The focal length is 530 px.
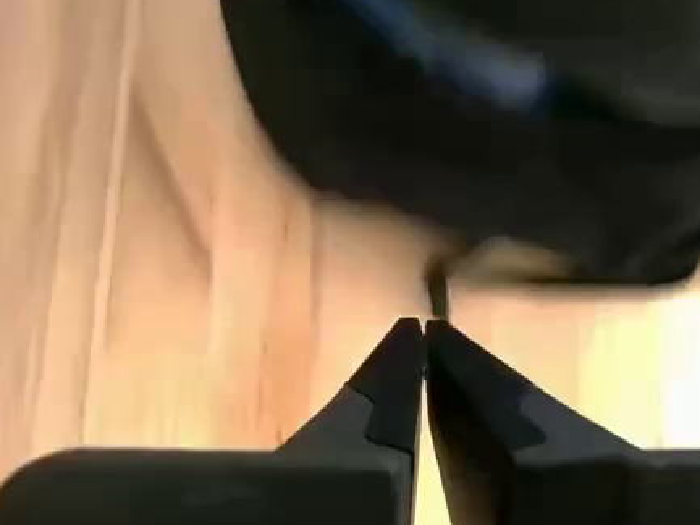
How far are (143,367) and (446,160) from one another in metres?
0.18

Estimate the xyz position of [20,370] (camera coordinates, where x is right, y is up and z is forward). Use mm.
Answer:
(-146, -48, 242)

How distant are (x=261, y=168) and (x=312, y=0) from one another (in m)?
0.09

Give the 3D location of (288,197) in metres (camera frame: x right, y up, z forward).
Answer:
(-0.030, 0.032, 0.265)

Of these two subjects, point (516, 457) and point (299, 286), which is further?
point (299, 286)

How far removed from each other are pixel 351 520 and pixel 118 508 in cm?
1.5

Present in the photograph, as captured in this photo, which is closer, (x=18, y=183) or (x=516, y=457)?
(x=516, y=457)

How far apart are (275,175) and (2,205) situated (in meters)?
0.13

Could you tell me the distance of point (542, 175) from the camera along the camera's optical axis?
27.0cm

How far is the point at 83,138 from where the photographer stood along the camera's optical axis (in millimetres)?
260

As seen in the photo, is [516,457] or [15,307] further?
[15,307]

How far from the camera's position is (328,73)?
10.55 inches

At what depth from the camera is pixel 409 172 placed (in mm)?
271

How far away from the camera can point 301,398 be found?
9.83 inches

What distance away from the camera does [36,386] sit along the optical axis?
0.24 meters

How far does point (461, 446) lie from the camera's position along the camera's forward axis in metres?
0.07

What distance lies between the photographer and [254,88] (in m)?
0.27

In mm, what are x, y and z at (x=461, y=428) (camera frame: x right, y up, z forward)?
(16, -24, 75)

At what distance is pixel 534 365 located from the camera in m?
0.26

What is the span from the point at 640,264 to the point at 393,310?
0.14 m

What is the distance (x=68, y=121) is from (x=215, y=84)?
0.07 m
